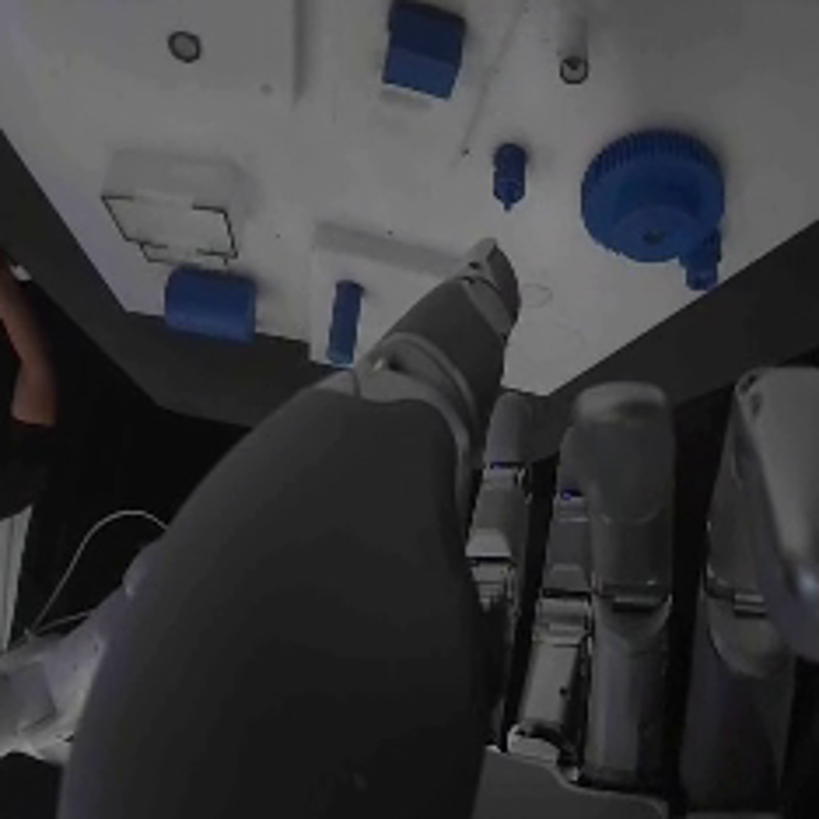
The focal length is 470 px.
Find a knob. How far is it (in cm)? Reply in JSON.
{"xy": [656, 183], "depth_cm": 15.9}
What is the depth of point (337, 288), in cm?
26.5
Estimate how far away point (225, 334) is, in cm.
29.7
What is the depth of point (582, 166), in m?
0.18
